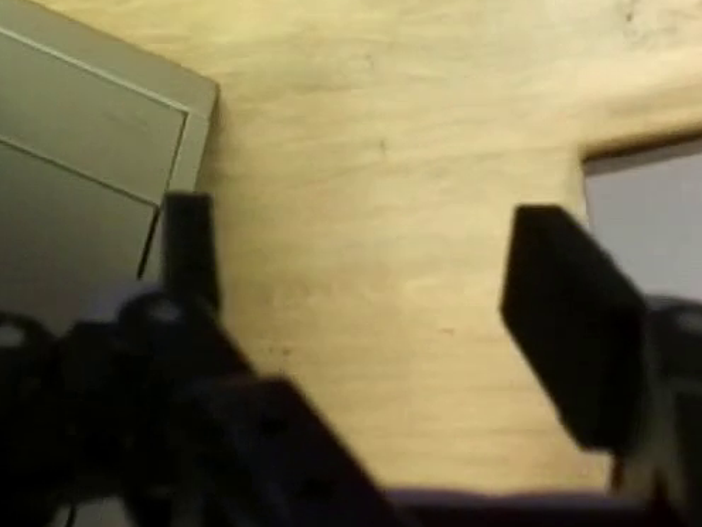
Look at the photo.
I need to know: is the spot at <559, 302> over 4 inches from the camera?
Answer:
Yes
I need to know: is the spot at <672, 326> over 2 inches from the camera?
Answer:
Yes
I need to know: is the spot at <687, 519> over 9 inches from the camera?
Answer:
No
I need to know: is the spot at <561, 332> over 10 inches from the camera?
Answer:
No
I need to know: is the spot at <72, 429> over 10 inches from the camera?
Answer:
No
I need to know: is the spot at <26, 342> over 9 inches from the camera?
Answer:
No
